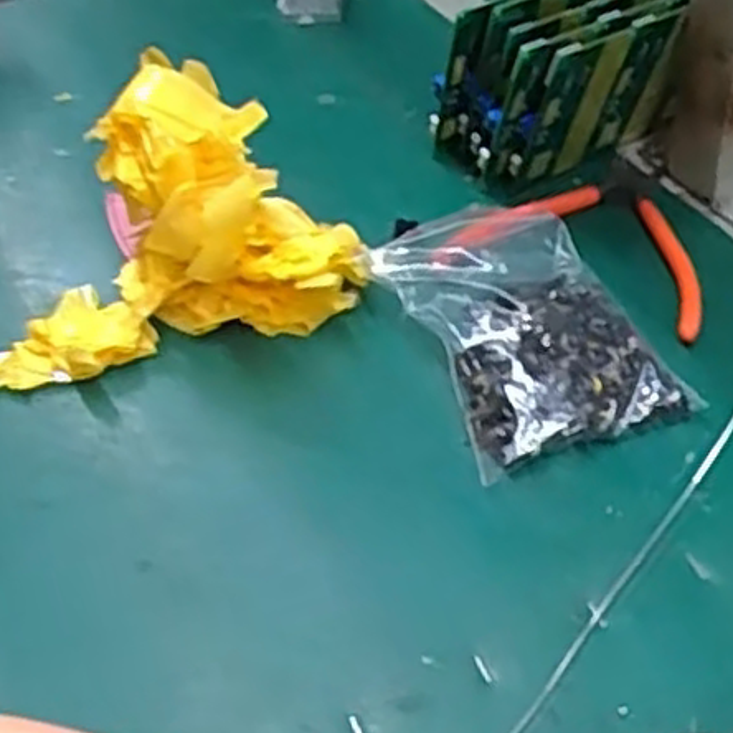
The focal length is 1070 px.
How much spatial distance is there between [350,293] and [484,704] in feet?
0.72

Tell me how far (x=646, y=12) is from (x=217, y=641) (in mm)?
355

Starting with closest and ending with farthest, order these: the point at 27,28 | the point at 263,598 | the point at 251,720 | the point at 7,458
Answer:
the point at 251,720 → the point at 263,598 → the point at 7,458 → the point at 27,28

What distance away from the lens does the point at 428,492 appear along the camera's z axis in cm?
43.0

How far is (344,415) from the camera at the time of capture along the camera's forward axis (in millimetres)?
463

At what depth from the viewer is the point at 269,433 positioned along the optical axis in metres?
0.46

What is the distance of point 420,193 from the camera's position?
61.1 centimetres

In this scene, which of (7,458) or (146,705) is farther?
(7,458)

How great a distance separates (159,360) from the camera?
50.0 cm

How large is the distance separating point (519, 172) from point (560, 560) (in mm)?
244

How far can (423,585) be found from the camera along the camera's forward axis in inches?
15.75

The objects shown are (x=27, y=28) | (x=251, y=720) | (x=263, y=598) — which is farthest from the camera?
(x=27, y=28)

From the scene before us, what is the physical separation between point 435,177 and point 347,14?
0.20m

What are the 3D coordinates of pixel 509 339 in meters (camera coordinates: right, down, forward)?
(0.062, -0.012, 0.461)

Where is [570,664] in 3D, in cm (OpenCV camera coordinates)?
(7.1, 10.4, 37.1)

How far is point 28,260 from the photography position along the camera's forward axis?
1.883 ft

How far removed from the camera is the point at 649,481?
425mm

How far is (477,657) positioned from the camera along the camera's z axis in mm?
379

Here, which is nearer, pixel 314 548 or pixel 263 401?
pixel 314 548

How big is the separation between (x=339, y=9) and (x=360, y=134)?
0.14 meters

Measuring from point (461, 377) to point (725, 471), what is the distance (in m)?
0.12

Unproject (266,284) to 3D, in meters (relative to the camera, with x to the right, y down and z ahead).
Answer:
(-0.044, -0.038, 0.501)
